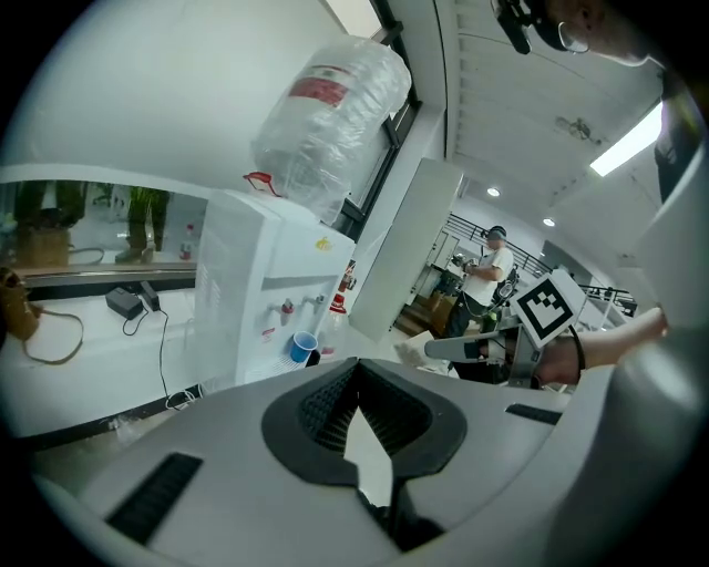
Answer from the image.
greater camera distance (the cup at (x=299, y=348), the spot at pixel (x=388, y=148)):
the spot at pixel (x=388, y=148)
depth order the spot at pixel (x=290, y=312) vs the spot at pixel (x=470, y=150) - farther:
the spot at pixel (x=470, y=150)
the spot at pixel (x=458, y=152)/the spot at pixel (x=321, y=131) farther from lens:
the spot at pixel (x=458, y=152)
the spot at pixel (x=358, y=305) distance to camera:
1.71 meters
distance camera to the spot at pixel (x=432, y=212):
1.39 meters
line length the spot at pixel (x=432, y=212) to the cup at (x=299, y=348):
1.53 meters
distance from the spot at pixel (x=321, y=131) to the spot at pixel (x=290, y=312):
0.36 meters
